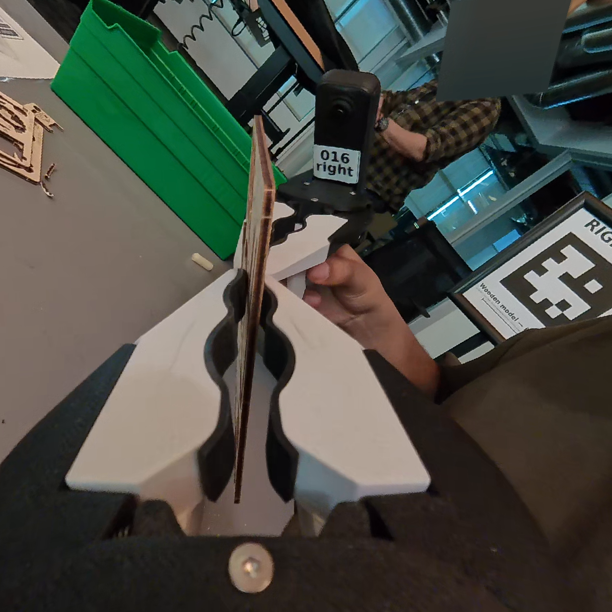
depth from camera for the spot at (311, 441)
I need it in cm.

7.2 cm

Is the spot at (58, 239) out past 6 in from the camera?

yes

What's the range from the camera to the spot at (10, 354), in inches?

6.9 in

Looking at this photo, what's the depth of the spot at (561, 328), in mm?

384 mm

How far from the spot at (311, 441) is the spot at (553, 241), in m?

0.891 m

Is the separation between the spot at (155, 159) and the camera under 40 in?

yes

